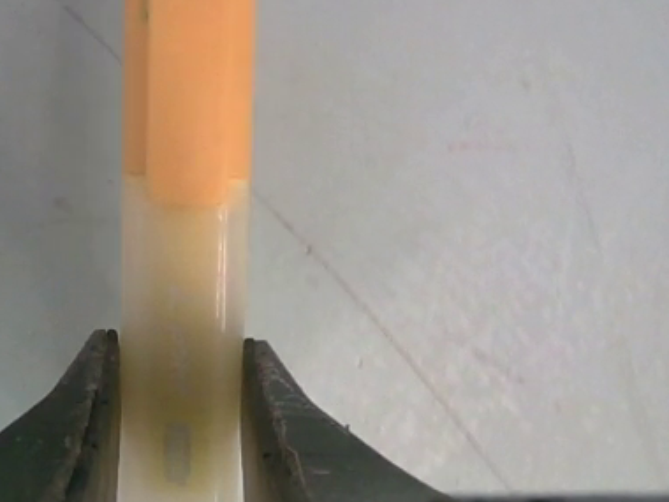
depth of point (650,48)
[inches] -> Approx. 7.0 inches.
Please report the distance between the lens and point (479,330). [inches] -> Approx. 7.2 inches.
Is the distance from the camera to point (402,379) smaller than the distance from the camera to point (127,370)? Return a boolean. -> False
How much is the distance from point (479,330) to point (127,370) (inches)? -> Approx. 3.3 inches.
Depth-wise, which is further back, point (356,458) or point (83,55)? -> Point (83,55).
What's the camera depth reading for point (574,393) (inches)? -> Approx. 7.4 inches.
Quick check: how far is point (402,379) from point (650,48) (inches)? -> Approx. 3.5 inches.
